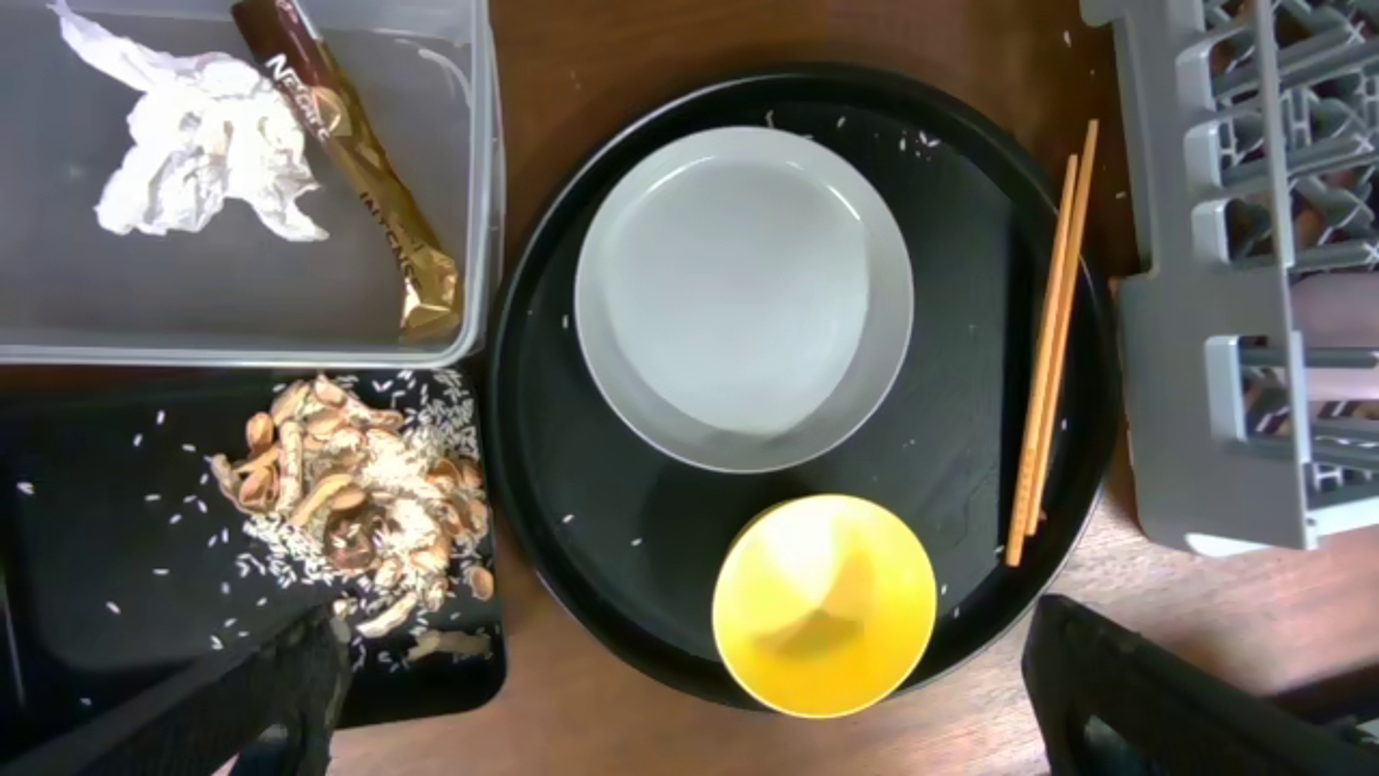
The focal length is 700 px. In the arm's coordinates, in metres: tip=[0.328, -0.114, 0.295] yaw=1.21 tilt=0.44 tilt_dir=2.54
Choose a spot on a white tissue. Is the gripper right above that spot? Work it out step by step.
White tissue: pixel (205, 151)
Where the gripper would land: (627, 433)
Gap right in the image ≈ -0.197 m
Gap up in the image ≈ 0.134 m
Image right, in the arm's axes = (cos(yaw), sin(yaw)) = (cos(1.21), sin(1.21)) = (0.353, 0.936)
Image up, in the arm's axes = (-sin(yaw), cos(yaw)) = (-0.936, 0.353)
Move = gap right × image right + gap up × image up = -0.197 × (0.353, 0.936) + 0.134 × (-0.936, 0.353) = (-0.195, -0.137) m
Goal = tip + move = (0.328, -0.114) + (-0.195, -0.137) = (0.133, -0.251) m
Length of the move = √((-0.195)² + (-0.137)²) = 0.238 m
Lined up (within 0.02 m)? 0.238 ≥ 0.02, so no
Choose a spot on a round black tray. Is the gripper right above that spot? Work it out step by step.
Round black tray: pixel (970, 216)
Where the gripper would land: (627, 433)
Gap right in the image ≈ 0.200 m
Gap up in the image ≈ 0.129 m
Image right, in the arm's axes = (cos(yaw), sin(yaw)) = (cos(1.21), sin(1.21)) = (0.353, 0.936)
Image up, in the arm's axes = (-sin(yaw), cos(yaw)) = (-0.936, 0.353)
Move = gap right × image right + gap up × image up = 0.200 × (0.353, 0.936) + 0.129 × (-0.936, 0.353) = (-0.050, 0.233) m
Goal = tip + move = (0.328, -0.114) + (-0.050, 0.233) = (0.278, 0.119) m
Length of the move = √((-0.050)² + 0.233²) = 0.238 m
Lined up (within 0.02 m)? 0.238 ≥ 0.02, so no
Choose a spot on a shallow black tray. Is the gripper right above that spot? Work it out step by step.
Shallow black tray: pixel (87, 583)
Where the gripper would land: (627, 433)
Gap right in the image ≈ -0.285 m
Gap up in the image ≈ -0.081 m
Image right, in the arm's axes = (cos(yaw), sin(yaw)) = (cos(1.21), sin(1.21)) = (0.353, 0.936)
Image up, in the arm's axes = (-sin(yaw), cos(yaw)) = (-0.936, 0.353)
Move = gap right × image right + gap up × image up = -0.285 × (0.353, 0.936) + (-0.081) × (-0.936, 0.353) = (-0.025, -0.295) m
Goal = tip + move = (0.328, -0.114) + (-0.025, -0.295) = (0.303, -0.409) m
Length of the move = √((-0.025)² + (-0.295)²) = 0.296 m
Lined up (within 0.02 m)? 0.296 ≥ 0.02, so no
